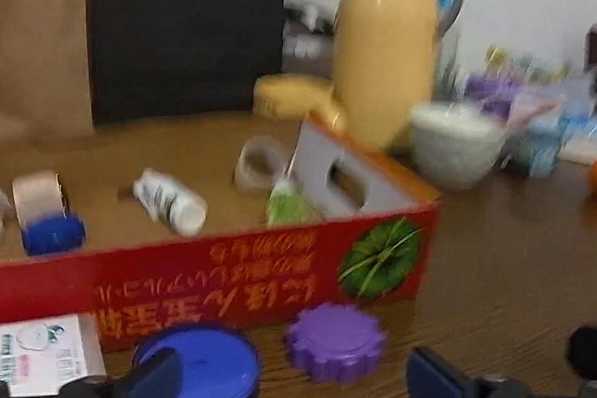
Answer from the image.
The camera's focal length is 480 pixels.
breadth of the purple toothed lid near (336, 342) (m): 0.05
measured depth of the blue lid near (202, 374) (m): 0.23
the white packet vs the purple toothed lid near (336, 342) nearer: white packet
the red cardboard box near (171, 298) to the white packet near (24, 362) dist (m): 0.09
